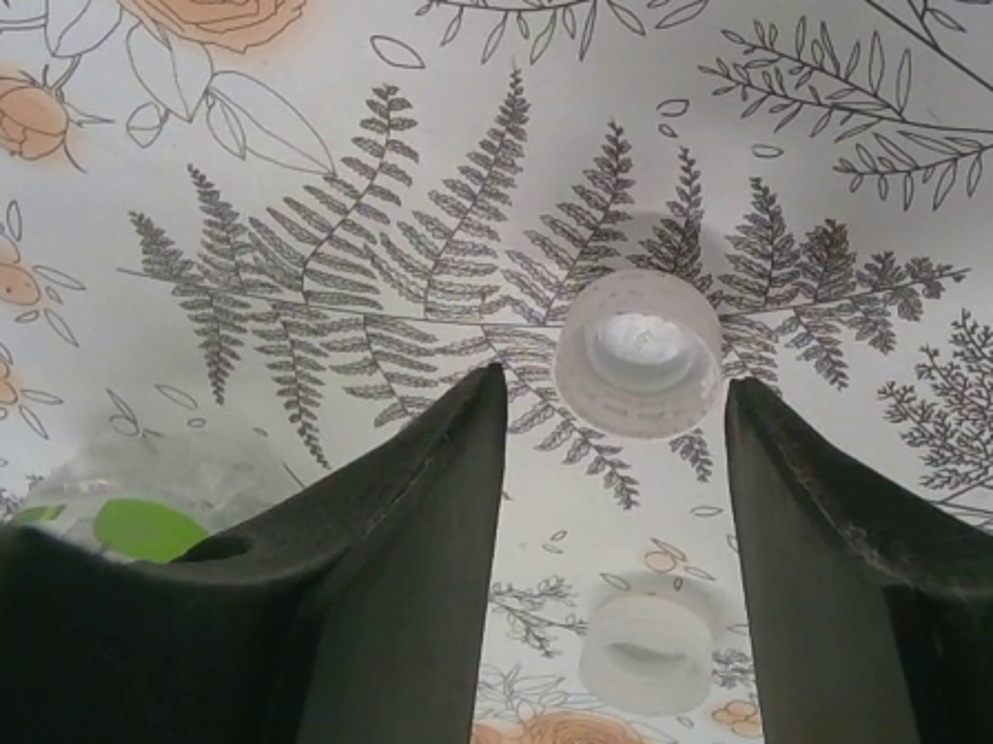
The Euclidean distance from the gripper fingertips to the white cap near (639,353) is 0.8cm.
